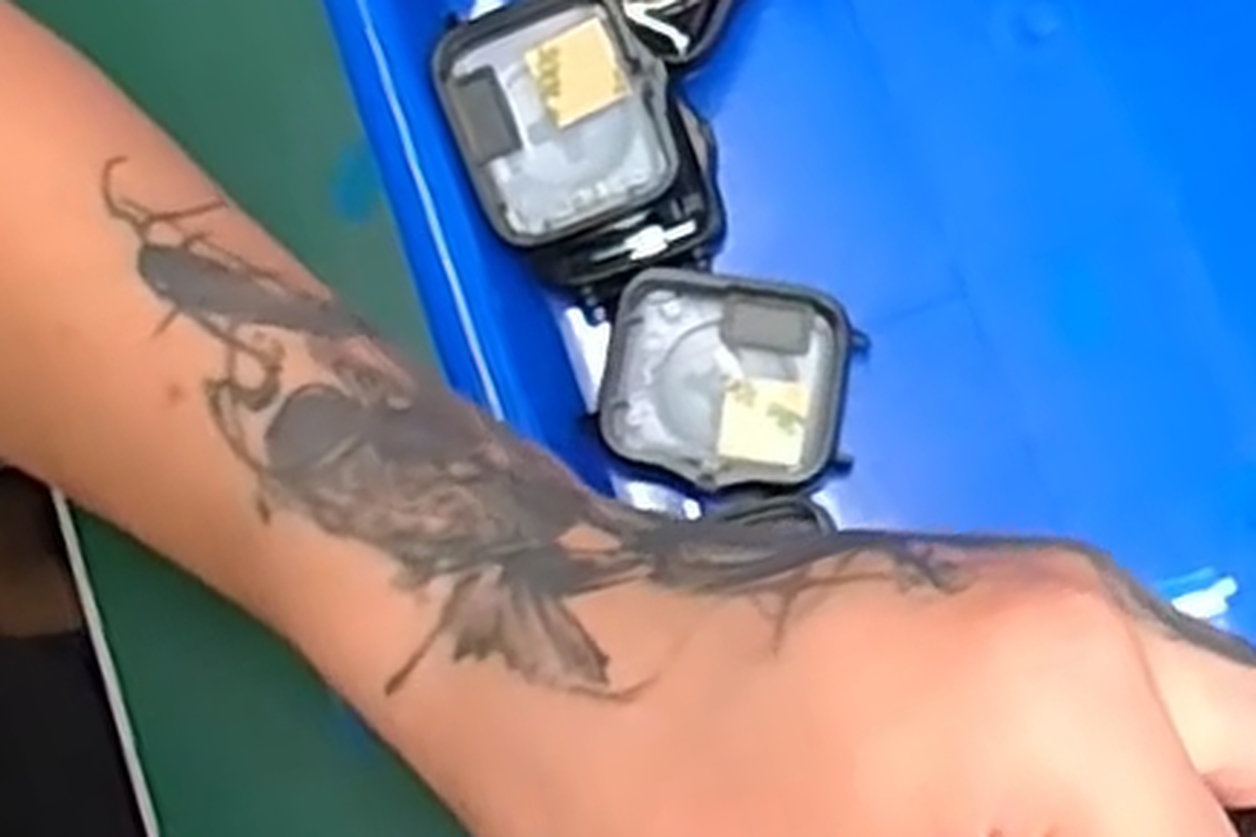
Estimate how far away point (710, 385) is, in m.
0.301
